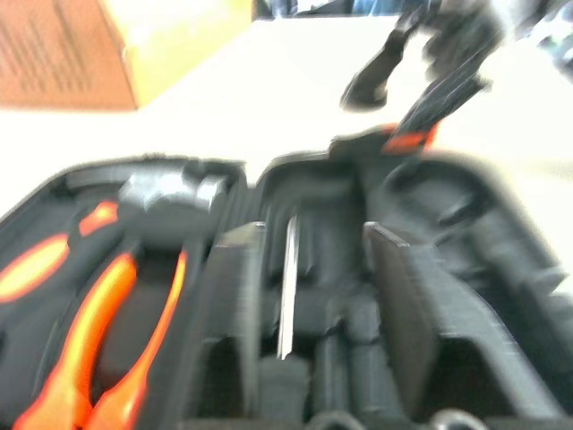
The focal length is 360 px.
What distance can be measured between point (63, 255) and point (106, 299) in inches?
1.52

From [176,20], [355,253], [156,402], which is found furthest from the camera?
[176,20]

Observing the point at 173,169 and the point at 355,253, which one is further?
the point at 173,169

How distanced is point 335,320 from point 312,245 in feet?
0.15

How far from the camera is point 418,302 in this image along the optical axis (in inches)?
2.65

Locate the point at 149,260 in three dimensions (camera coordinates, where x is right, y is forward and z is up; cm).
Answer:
(-6.9, 17.8, -2.2)

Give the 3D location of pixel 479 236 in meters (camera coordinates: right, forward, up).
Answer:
(0.098, 0.179, -0.010)

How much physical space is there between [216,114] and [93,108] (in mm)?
140

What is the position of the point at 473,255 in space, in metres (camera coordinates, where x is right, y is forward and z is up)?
(0.091, 0.171, -0.019)

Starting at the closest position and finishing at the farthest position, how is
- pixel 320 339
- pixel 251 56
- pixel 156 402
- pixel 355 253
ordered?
pixel 156 402, pixel 320 339, pixel 355 253, pixel 251 56

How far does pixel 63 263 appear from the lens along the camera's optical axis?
16.6 cm

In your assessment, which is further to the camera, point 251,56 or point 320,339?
point 251,56

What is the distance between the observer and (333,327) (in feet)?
0.46

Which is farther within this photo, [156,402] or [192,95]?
[192,95]

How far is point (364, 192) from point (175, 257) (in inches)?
4.38

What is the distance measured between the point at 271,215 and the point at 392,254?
4.60 inches

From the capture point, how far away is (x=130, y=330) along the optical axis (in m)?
0.15

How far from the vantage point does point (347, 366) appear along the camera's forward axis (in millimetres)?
129

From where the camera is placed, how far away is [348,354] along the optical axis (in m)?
0.13

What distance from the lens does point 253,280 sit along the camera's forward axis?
0.07 metres

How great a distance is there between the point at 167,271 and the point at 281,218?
6.6 cm

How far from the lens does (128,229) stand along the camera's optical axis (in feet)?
0.61

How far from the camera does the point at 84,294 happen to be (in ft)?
0.51
